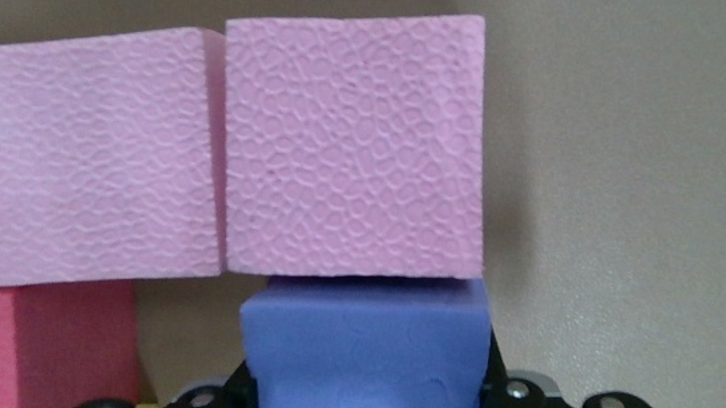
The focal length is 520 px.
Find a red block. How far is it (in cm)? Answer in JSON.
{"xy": [60, 340], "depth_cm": 15.1}
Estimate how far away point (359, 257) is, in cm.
11.8
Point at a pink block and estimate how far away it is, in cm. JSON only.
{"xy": [355, 114], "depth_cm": 11.8}
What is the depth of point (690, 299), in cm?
17.1
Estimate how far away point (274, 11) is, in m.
0.182
